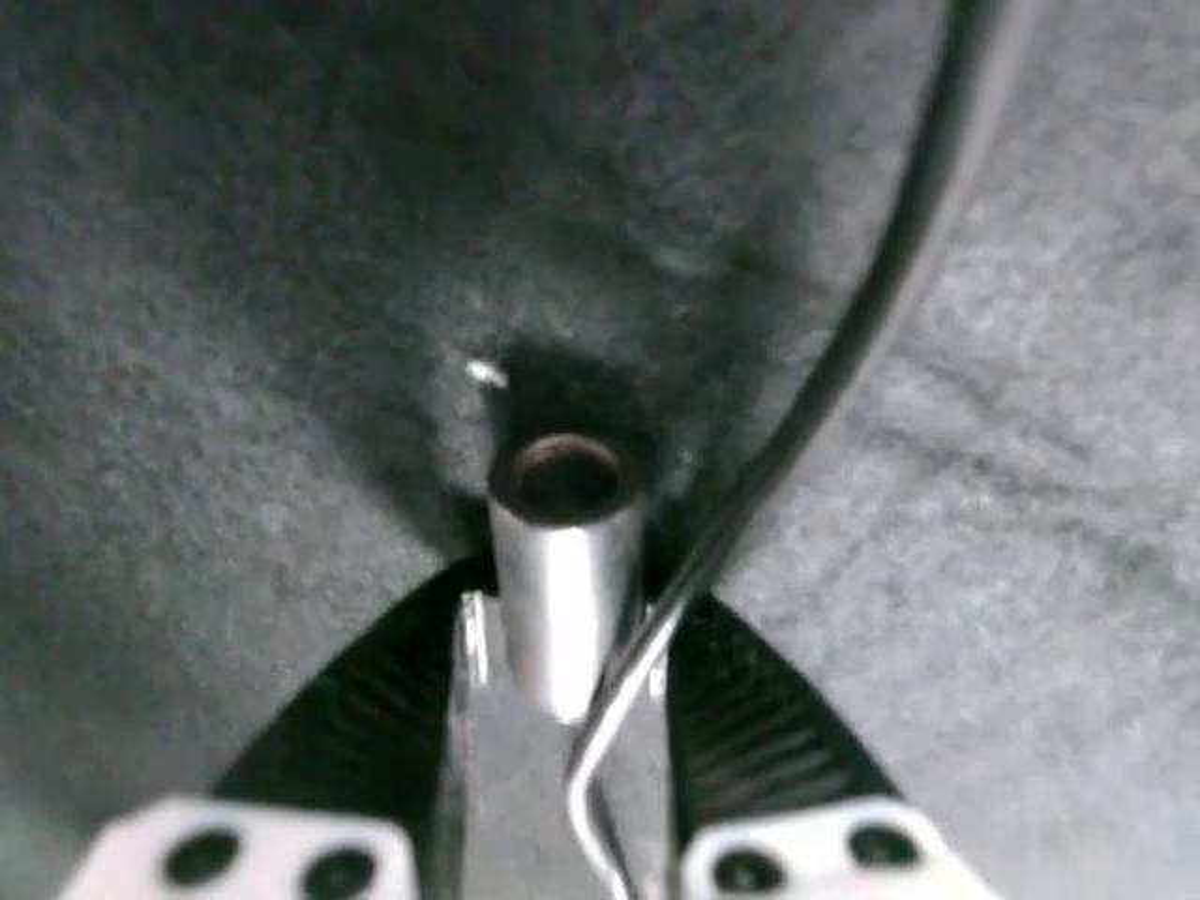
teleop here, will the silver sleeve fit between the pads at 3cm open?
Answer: yes
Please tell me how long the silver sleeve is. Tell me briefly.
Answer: About 4.1cm, I think.
